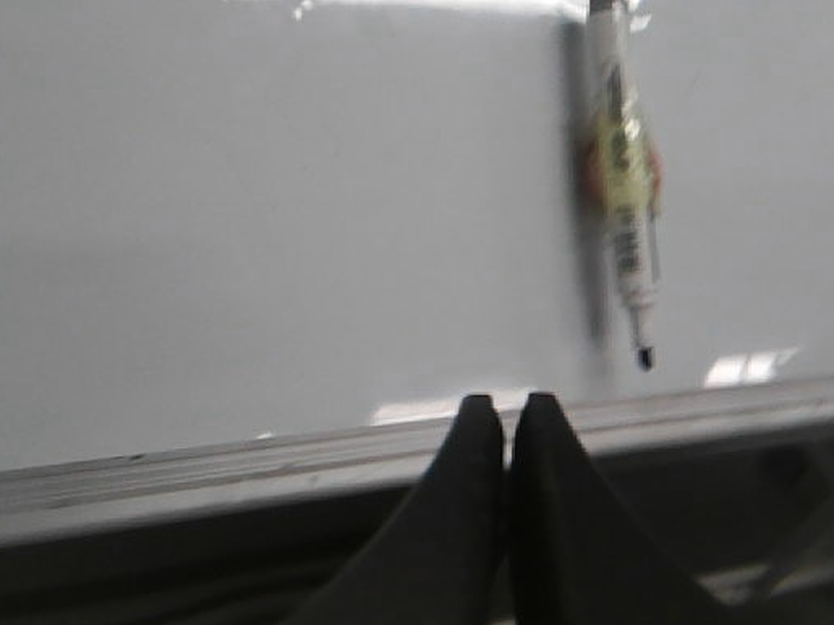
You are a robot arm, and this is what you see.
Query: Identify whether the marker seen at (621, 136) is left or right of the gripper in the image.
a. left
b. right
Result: b.
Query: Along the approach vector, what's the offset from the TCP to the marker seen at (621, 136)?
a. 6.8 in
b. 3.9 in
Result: a.
